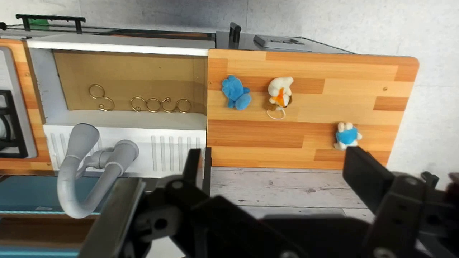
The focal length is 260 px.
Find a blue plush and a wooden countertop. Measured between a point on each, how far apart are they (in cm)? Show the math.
Blue plush: at (236, 92), depth ≈ 49.4 cm
Wooden countertop: at (344, 82), depth ≈ 52.3 cm
Offset in the image plane ≈ 21.7 cm
Depth offset = 52.3 − 49.4 = 2.9 cm
Total distance = √(offset in the image plane² + depth offset²) = √(21.7² + 2.9²) = 21.9 cm
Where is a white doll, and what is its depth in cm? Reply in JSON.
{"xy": [280, 86], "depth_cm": 50.6}
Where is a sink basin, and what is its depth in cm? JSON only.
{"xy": [122, 76], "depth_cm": 58.5}
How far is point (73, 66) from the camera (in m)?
0.57
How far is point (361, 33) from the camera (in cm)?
106.2
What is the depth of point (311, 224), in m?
0.09
